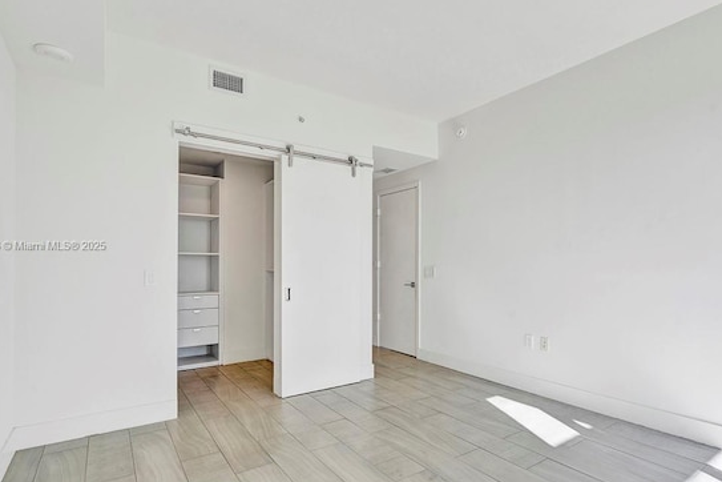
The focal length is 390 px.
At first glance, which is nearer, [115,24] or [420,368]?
[115,24]

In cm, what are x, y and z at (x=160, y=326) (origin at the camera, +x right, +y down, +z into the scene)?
(-155, 66, 303)

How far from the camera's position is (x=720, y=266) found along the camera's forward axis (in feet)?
8.37

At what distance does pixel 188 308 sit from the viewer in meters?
4.41

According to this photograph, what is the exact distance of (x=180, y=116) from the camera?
10.3 ft

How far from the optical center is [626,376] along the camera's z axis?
2.99 metres

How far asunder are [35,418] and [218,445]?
48.1 inches

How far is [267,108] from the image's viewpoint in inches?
141

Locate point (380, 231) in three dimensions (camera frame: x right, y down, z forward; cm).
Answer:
(29, -14, 560)

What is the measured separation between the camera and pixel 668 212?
280cm

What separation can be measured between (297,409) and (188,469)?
1073 millimetres

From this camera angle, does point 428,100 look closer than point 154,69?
No

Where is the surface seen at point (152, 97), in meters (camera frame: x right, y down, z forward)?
(-1.61, -1.10, 3.05)

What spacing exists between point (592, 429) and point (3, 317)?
13.1 feet

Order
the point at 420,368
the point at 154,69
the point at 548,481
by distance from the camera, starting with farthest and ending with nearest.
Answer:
the point at 420,368 → the point at 154,69 → the point at 548,481

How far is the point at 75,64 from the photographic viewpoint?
259 centimetres

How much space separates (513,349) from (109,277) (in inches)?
140

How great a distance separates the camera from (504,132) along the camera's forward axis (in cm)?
399

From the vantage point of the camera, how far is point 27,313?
2.60 meters

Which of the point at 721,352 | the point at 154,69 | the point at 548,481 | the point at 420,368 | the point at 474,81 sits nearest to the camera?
the point at 548,481

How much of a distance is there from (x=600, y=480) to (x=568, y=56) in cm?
310

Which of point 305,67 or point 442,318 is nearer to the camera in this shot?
point 305,67

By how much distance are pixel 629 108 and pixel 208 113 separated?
133 inches
